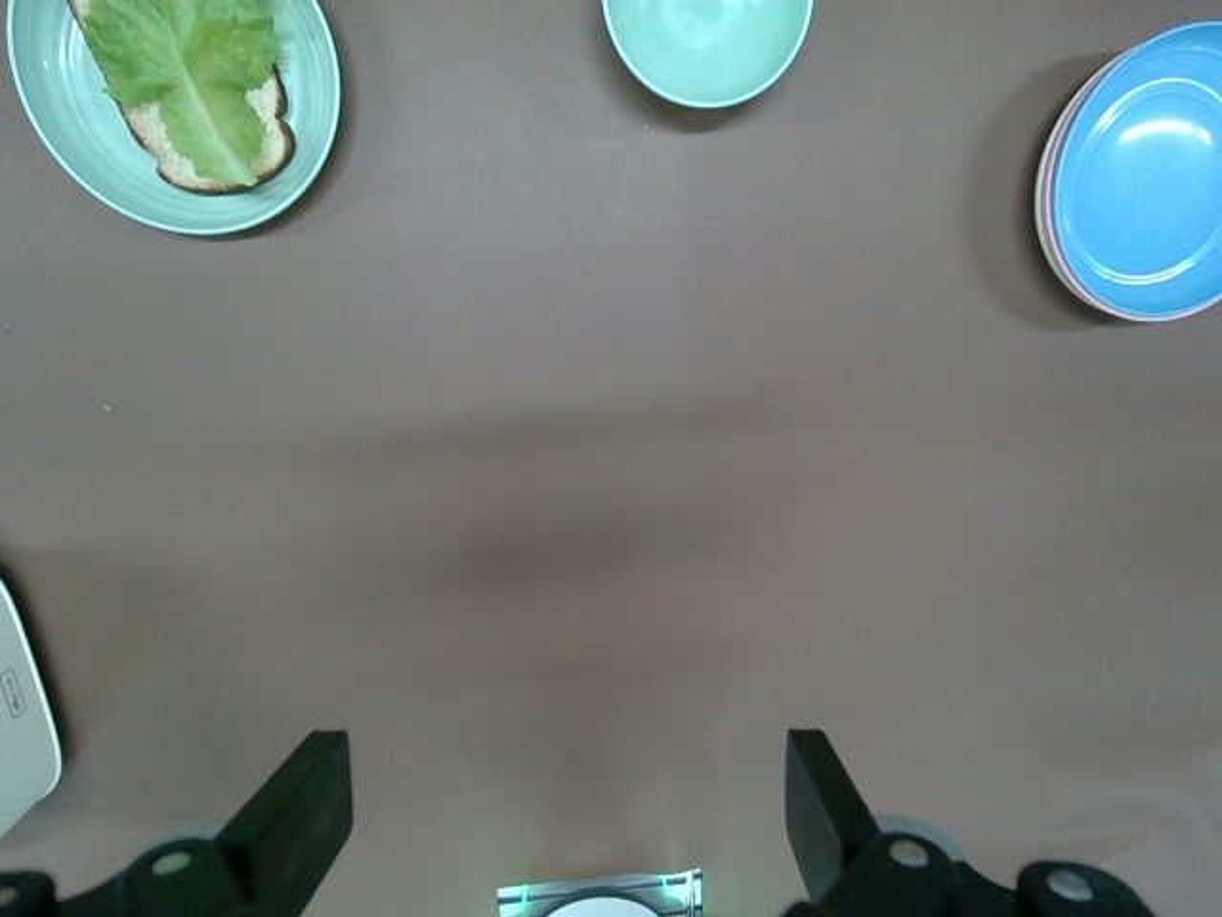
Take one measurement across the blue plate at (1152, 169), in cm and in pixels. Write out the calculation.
Physical size ≈ 18.8 cm
Edges: (1127, 50), (1127, 319)
Size in the image = 319 − 50 = 269 px
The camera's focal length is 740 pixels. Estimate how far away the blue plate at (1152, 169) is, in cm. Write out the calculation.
Depth = focal length × physical size / size in the image = 740 × 18.8 / 269 = 51.7 cm
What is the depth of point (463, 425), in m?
0.57
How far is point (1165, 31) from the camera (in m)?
0.51
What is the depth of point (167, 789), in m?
0.63
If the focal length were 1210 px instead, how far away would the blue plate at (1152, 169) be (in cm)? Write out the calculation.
Depth = focal length × physical size / size in the image = 1210 × 18.8 / 269 = 84.6 cm
